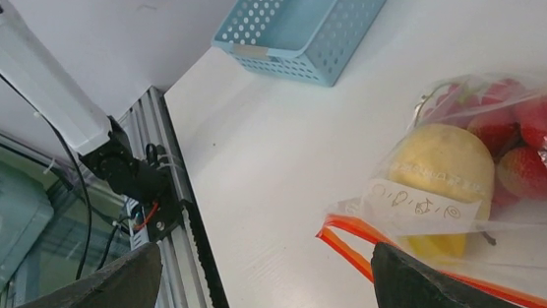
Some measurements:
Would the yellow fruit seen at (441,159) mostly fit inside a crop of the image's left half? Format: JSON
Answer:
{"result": "no"}
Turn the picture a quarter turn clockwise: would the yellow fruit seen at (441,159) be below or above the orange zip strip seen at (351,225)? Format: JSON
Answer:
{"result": "below"}
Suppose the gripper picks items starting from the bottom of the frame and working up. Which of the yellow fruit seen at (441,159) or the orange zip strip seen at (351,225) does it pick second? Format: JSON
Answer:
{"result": "the yellow fruit"}
